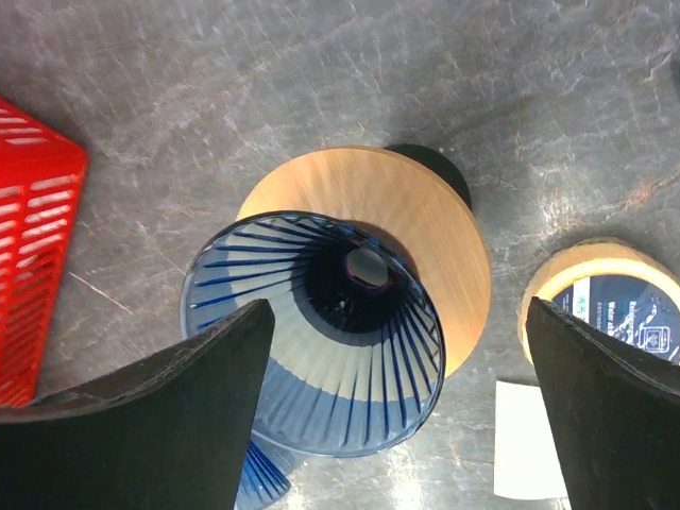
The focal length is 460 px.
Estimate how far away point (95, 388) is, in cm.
8.1
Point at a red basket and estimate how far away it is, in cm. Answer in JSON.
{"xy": [20, 164], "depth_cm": 30.6}
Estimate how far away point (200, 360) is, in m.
0.097
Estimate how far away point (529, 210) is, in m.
0.319
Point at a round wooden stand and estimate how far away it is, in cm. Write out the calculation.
Pixel: (368, 186)
Opposite edges: (299, 156), (490, 299)
Apparent size = sqrt((490 - 299)**2 + (299 - 156)**2) = 239 px
Real size ~ 10.0 cm
Distance from the camera = focal length * real size / apparent size = 460 * 10.0 / 239 = 19.2 cm
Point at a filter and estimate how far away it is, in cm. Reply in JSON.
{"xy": [355, 371], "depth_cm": 18.6}
